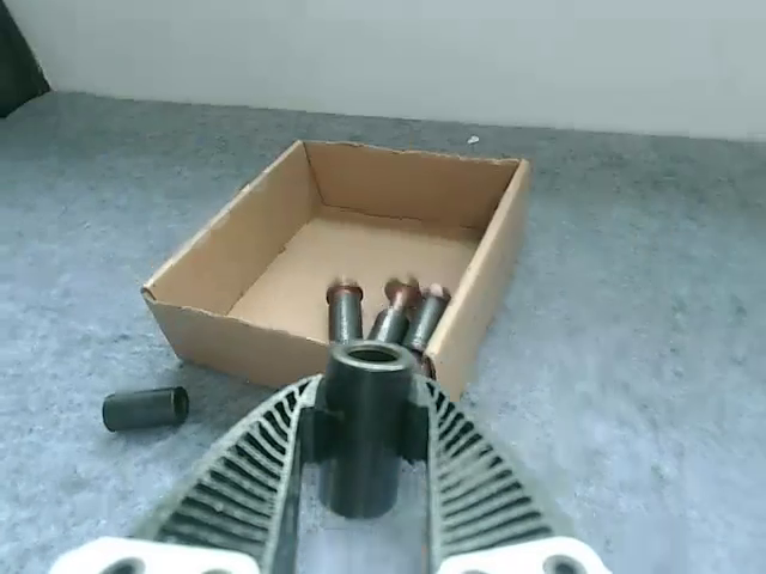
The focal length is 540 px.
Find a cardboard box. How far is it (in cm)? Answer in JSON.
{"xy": [368, 214], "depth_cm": 37.2}
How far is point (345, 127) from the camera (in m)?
0.49
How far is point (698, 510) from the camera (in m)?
0.20
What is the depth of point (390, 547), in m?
0.20
